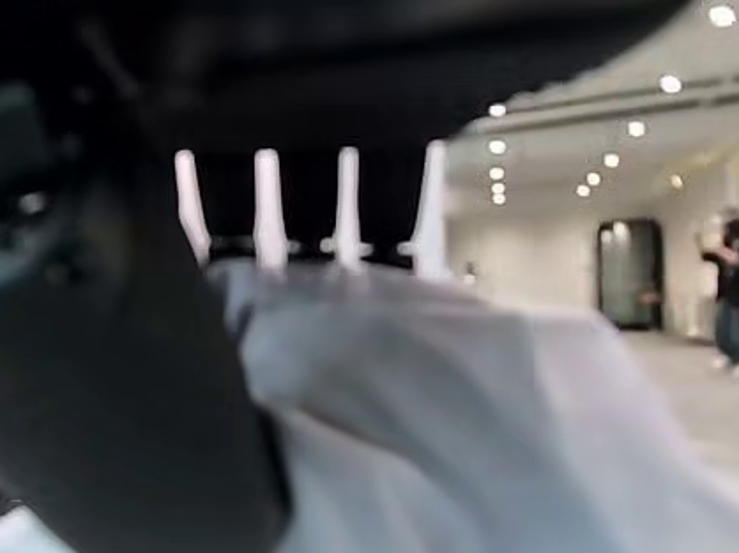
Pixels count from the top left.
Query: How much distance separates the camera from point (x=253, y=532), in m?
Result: Approx. 0.084 metres.
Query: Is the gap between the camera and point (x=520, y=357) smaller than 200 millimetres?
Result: Yep.
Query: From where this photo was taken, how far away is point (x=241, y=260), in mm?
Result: Approx. 127 millimetres.
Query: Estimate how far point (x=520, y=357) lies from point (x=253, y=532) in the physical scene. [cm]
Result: Approx. 5.7 centimetres.
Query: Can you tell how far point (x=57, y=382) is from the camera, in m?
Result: Approx. 0.060 metres.
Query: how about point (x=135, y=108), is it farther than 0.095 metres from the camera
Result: Nope.
